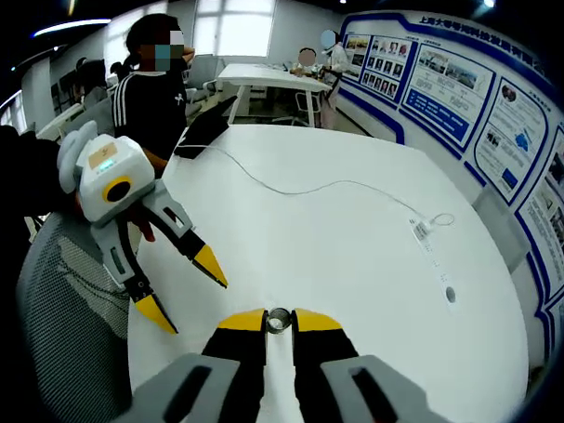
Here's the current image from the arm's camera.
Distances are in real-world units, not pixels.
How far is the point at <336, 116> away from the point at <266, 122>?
Roughly 187.7 centimeters.
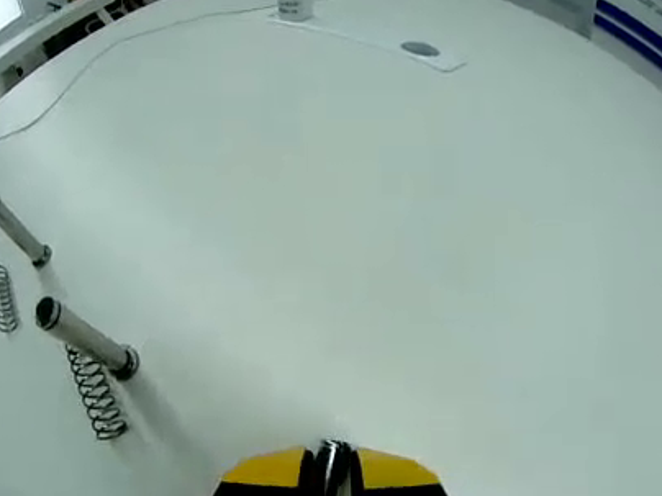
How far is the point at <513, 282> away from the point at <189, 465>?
Roughly 17.2 centimeters.
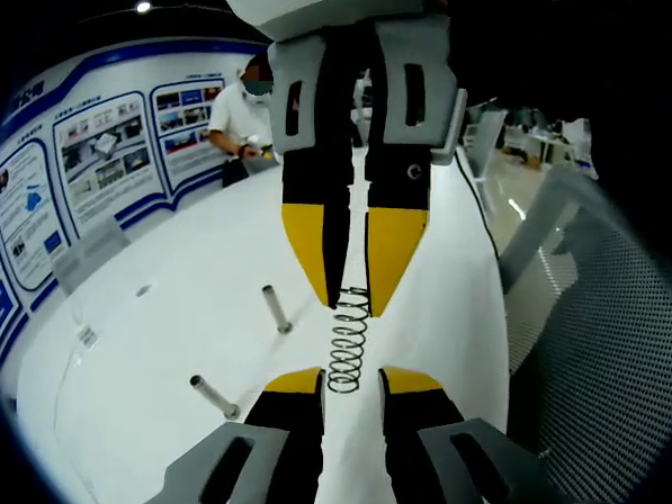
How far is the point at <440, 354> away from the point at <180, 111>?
Roughly 264.7 centimeters.
